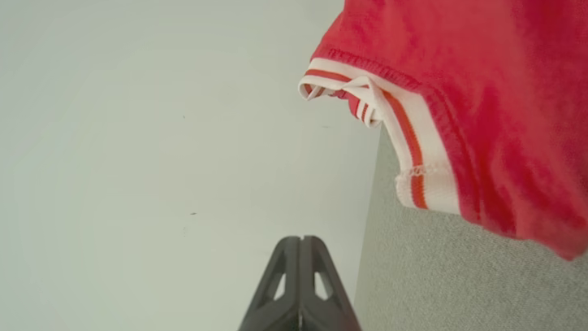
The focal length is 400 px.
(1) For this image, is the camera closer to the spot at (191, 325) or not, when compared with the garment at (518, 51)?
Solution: no
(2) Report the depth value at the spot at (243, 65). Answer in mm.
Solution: 512 mm
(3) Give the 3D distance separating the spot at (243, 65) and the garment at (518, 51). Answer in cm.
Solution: 45.1 cm
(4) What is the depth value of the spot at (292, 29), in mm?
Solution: 504 mm
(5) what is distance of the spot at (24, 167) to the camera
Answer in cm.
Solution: 52.5 cm
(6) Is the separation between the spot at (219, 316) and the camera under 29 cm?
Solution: no
